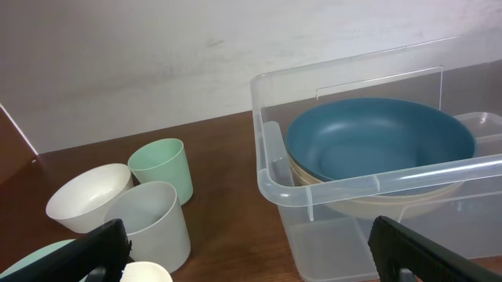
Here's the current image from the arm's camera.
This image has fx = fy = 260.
finger-to-container at [440, 74] gap (cm)	43
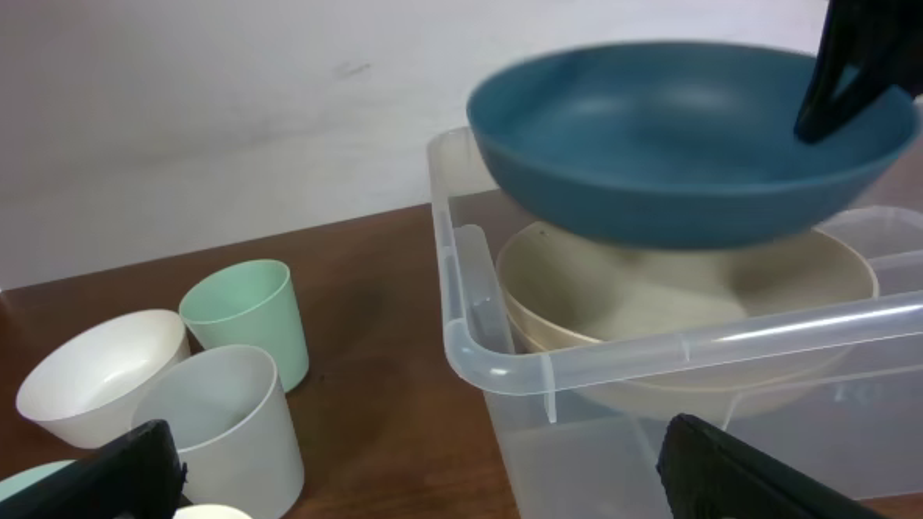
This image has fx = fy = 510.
finger-to-white bowl at [78, 396] gap (cm)	41
